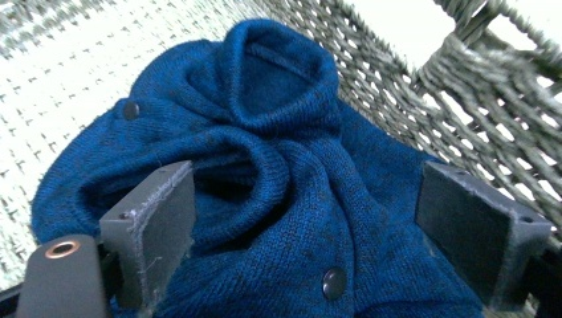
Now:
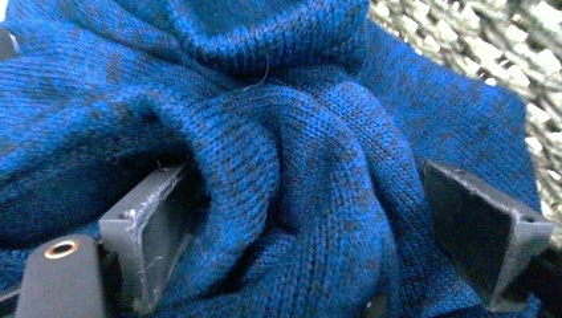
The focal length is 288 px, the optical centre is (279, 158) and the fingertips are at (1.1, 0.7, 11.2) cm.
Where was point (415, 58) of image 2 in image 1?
[381, 135]
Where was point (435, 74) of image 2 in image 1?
[394, 146]
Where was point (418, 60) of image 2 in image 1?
[383, 136]
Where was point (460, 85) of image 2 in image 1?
[409, 153]
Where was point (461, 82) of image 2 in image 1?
[410, 152]
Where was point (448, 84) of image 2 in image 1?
[402, 152]
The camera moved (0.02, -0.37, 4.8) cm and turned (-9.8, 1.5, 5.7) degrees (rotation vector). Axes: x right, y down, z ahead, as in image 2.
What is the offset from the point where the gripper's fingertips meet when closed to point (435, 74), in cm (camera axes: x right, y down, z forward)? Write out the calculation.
Match in image 1: (394, 146)
Lens distortion: small
With the camera's turn undone = (394, 146) rotated by (9.8, -1.5, -5.7) degrees = (384, 85)
Shift in x = 384 - 435 = -51 px
Pixels from centre = 384 - 279 = 105 px
Depth = (focal length × move right - pixels from centre × move ahead) / shift = (288 × 0.02 - 105 × 4.8) / (-51) = (5.76 - 504) / (-51) = -498.24 / (-51) = 9.8 cm
Right of the camera = (x - centre x) × depth / focal length = (435 - 279) × 9.8 / 288 = 5.3 cm
Down from the camera = (y - centre y) × depth / focal length = (74 - 158) × 9.8 / 288 = -2.9 cm
From the fingertips = (right, down, depth) - fingertips = (5.3, -2.9, 9.8) - (1.1, 0.7, 11.2) = (4.2, -3.6, -1.4) cm
Between the fingers? no
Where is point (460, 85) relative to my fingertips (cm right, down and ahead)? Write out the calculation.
Match in image 1: (409, 153)
Lens distortion: small
With the camera's turn undone = (409, 153) rotated by (9.8, -1.5, -5.7) degrees = (399, 91)
Shift in x = 399 - 460 = -61 px
Pixels from centre = 399 - 279 = 120 px
Depth = (focal length × move right - pixels from centre × move ahead) / shift = (288 × 0.02 - 120 × 4.8) / (-61) = (5.76 - 576) / (-61) = -570.24 / (-61) = 9.3 cm
Right of the camera = (x - centre x) × depth / focal length = (460 - 279) × 9.3 / 288 = 5.8 cm
Down from the camera = (y - centre y) × depth / focal length = (85 - 158) × 9.3 / 288 = -2.4 cm
From the fingertips = (right, down, depth) - fingertips = (5.8, -2.4, 9.3) - (1.1, 0.7, 11.2) = (4.7, -3.1, -1.9) cm
Between the fingers? no
